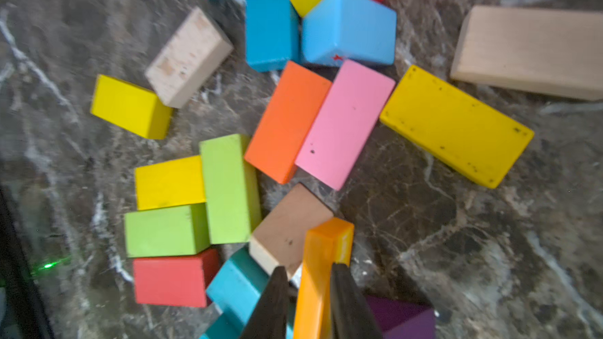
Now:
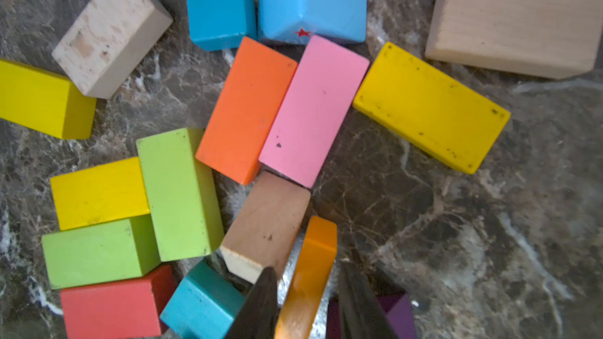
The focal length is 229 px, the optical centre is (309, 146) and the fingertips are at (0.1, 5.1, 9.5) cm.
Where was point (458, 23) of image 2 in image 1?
[481, 48]
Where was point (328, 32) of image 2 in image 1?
[359, 57]
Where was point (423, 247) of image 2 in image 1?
[445, 258]
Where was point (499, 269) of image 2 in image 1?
[526, 290]
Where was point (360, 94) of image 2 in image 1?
[386, 110]
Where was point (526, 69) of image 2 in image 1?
[552, 90]
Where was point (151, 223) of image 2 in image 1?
[205, 210]
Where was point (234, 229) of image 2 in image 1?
[264, 226]
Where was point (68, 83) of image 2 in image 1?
[154, 96]
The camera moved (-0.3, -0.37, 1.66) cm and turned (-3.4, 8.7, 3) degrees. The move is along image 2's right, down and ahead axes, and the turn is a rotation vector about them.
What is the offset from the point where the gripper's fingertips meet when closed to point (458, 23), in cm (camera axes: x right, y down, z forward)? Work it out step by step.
In image 1: (481, 48)
Lens distortion: small
Without the rotation = (481, 48) rotated by (3.4, -8.7, -3) degrees = (430, 34)
Parallax in x = 430 - 458 = -28 px
Pixels from centre = 430 - 309 = 121 px
Depth = (focal length * move right - pixels from centre * move ahead) / parallax = (229 * (-0.3) - 121 * 1.66) / (-28) = (-68.7 - 200.86) / (-28) = -269.56 / (-28) = 9.6 cm
Right of the camera ≈ 6.3 cm
Down from the camera ≈ -4.8 cm
From the fingertips = (right, down, depth) - fingertips = (6.3, -4.8, 9.6) - (0.1, 5.1, 9.5) = (6.2, -9.9, 0.1) cm
If I closed now, would that point be between the fingertips? no
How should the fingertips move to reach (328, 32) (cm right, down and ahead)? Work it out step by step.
In image 1: (359, 57)
Lens distortion: small
Without the rotation = (359, 57) rotated by (3.4, -8.7, -3) degrees = (319, 41)
Parallax in x = 319 - 328 = -9 px, too small to triangulate
Depth by eye ≈ 10.3 cm
Right of the camera ≈ 0.9 cm
Down from the camera ≈ -4.8 cm
From the fingertips = (right, down, depth) - fingertips = (0.9, -4.8, 10.3) - (0.1, 5.1, 9.5) = (0.8, -9.9, 0.8) cm
If I closed now, would that point be between the fingertips? no
